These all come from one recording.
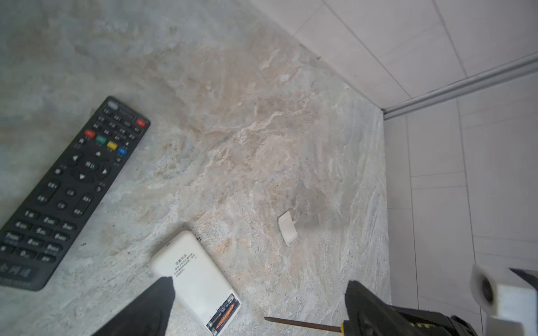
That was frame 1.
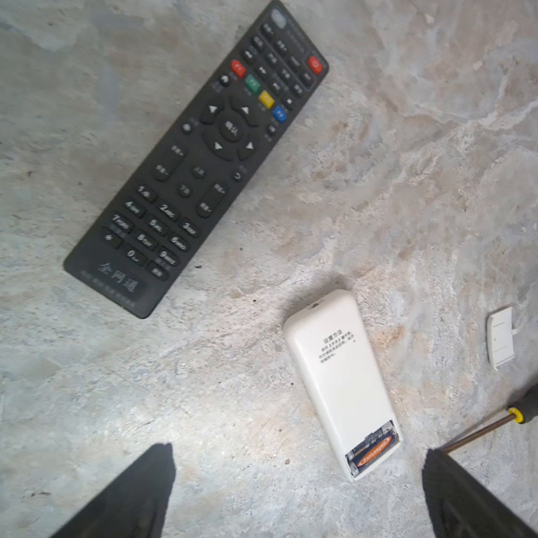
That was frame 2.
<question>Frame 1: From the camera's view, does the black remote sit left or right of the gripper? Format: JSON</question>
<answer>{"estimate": "left"}</answer>
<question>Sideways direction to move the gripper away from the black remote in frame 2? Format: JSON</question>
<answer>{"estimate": "right"}</answer>
